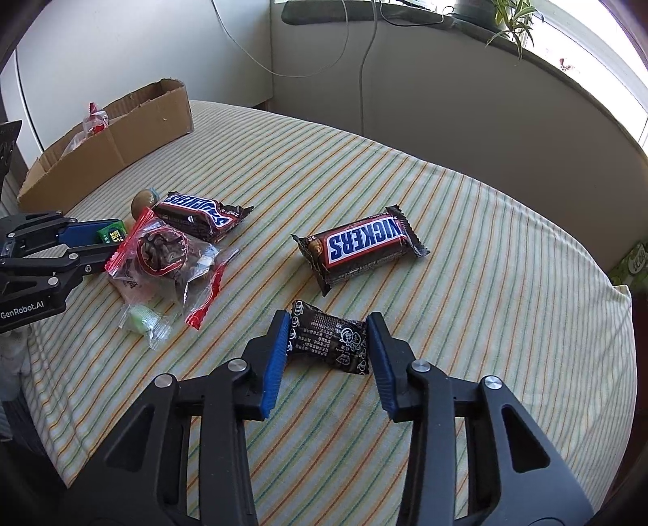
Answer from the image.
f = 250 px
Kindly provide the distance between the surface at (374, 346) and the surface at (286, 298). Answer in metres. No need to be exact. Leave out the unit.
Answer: 0.06
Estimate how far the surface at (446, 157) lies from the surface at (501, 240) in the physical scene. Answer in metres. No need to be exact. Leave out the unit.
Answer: 0.42
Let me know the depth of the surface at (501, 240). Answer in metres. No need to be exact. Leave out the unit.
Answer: 0.16
